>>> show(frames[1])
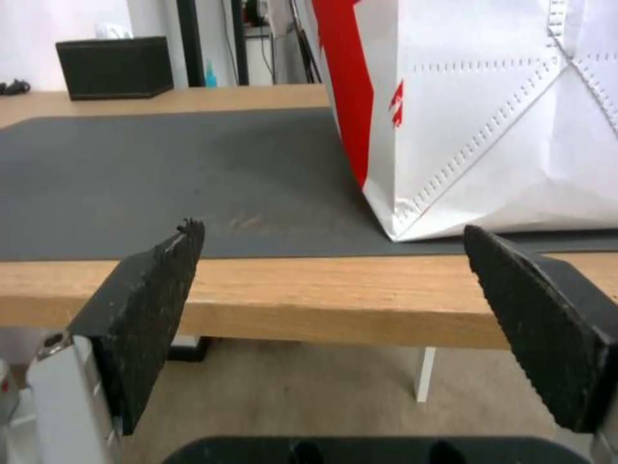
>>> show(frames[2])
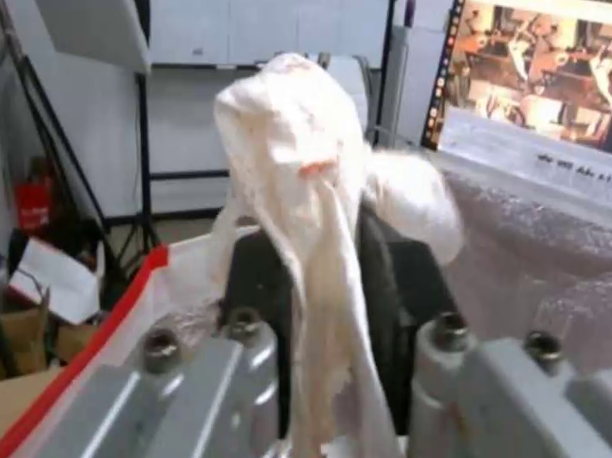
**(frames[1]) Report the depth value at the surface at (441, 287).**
22.2 centimetres, roughly.

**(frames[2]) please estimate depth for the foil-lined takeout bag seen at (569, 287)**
Roughly 27.1 centimetres.

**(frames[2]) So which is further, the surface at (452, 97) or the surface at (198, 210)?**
Probably the surface at (198, 210).

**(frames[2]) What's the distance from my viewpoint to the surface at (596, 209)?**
26.0 centimetres.

